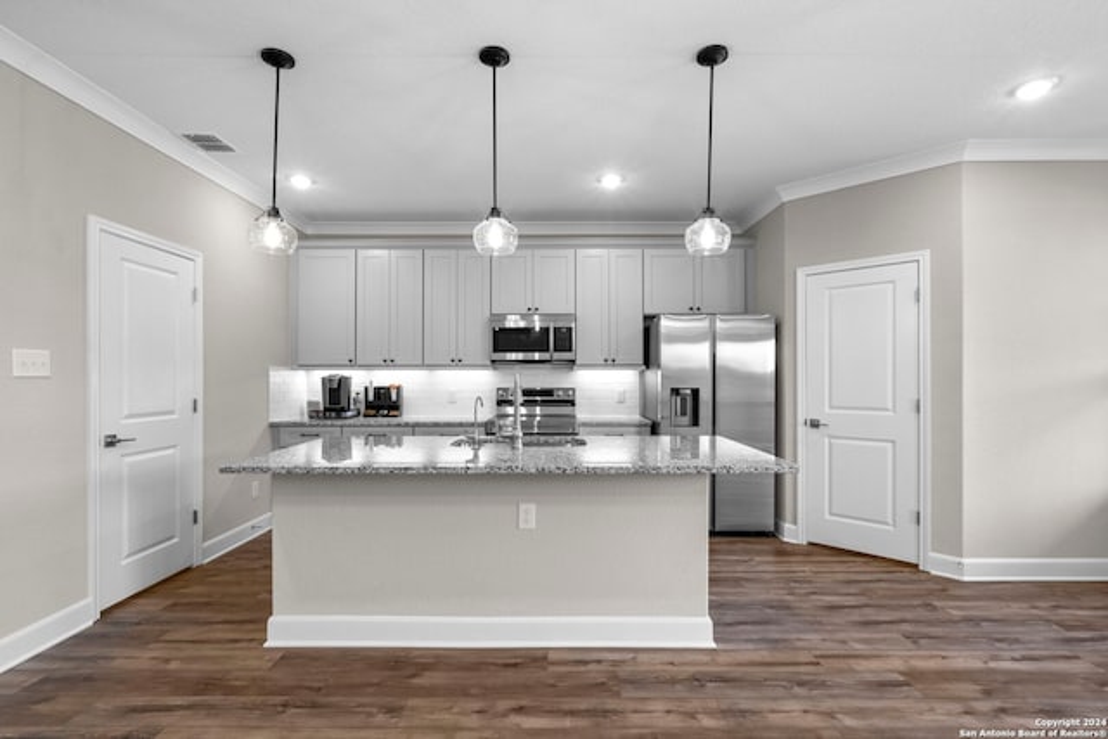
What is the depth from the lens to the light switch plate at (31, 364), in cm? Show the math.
Edge pixels: (11, 362), (50, 362)
Real span across the view ≈ 17.5 cm
Apparent span = 50 − 11 = 39 px
Focal length ≈ 560 px
Depth = focal length × real span ÷ apparent span = 560 × 17.5 ÷ 39 = 251.3 cm
